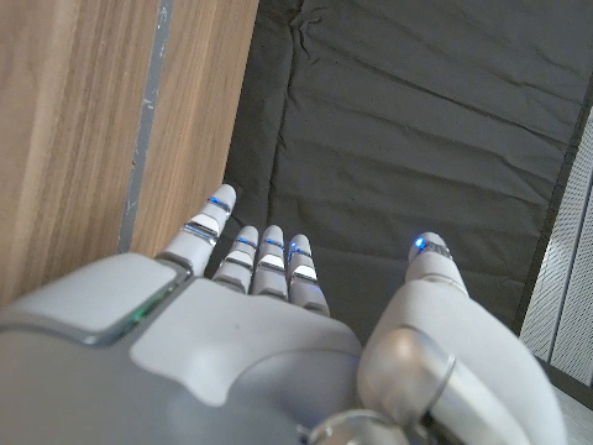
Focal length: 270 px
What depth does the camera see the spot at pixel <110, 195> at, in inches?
Close to 7.9 in.
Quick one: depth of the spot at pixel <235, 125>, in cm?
Estimated at 54.7 cm.
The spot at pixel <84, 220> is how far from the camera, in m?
0.181 m.
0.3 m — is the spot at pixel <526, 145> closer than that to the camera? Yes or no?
No.
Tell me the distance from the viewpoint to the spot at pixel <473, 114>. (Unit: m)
Approximately 0.625 m.
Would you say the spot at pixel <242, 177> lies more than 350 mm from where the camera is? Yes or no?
Yes.
